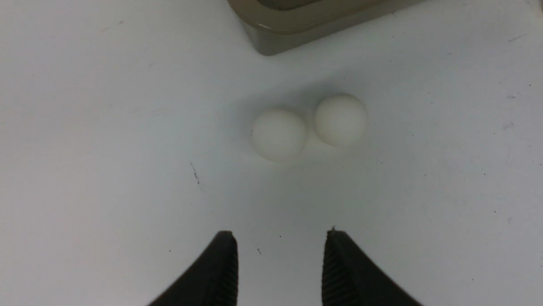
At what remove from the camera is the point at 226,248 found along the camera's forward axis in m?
0.101

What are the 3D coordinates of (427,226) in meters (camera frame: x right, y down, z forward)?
(0.120, 0.057, 0.313)

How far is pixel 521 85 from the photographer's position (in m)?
0.368

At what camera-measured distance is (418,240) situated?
0.309 metres

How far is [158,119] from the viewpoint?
303 mm

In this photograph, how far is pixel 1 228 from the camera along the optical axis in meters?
0.264

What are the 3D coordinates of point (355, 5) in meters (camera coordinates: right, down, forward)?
(0.051, -0.088, 0.245)

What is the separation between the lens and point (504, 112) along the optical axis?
35.6 cm

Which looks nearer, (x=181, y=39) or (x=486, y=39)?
(x=181, y=39)

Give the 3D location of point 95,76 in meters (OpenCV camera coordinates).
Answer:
(-0.131, -0.057, 0.305)

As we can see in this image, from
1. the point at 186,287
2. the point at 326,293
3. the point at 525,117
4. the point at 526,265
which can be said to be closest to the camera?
the point at 186,287

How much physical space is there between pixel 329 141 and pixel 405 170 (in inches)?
2.75

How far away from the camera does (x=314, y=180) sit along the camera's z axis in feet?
1.013

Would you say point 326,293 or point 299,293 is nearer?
point 326,293

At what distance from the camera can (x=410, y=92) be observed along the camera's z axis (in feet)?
1.129

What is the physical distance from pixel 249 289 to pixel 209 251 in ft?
0.625

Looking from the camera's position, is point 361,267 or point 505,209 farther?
point 505,209

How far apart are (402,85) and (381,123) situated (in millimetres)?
41

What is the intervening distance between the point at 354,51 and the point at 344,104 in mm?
72

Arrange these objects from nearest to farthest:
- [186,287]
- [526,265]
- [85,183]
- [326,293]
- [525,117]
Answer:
[186,287] → [326,293] → [85,183] → [526,265] → [525,117]

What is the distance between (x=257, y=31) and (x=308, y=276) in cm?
16.9

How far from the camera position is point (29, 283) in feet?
0.845
